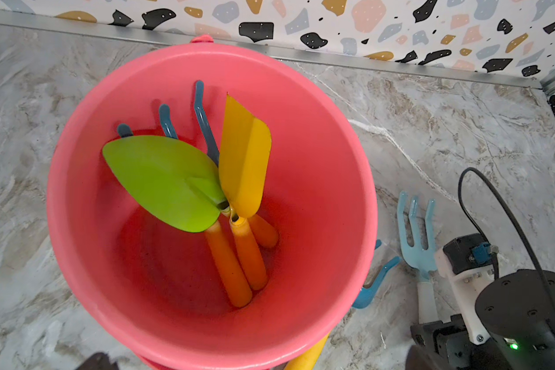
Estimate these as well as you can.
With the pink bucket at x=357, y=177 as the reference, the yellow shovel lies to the left in the picture.
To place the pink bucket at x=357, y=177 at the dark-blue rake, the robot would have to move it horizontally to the left in the image.
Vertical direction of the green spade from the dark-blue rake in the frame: down
